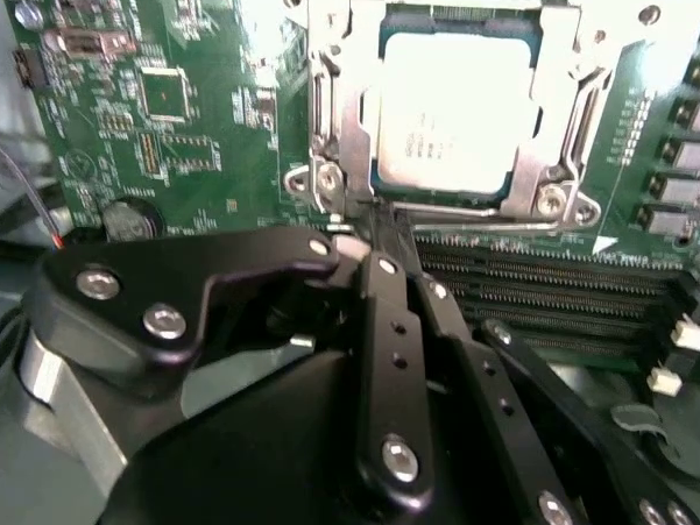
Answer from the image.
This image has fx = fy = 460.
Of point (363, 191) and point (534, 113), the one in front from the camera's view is point (534, 113).
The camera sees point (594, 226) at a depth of 148 mm.
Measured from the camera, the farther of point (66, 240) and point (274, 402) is point (66, 240).
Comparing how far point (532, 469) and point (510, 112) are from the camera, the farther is point (510, 112).
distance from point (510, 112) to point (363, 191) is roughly 49 mm
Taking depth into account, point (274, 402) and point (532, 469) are 43 mm apart.
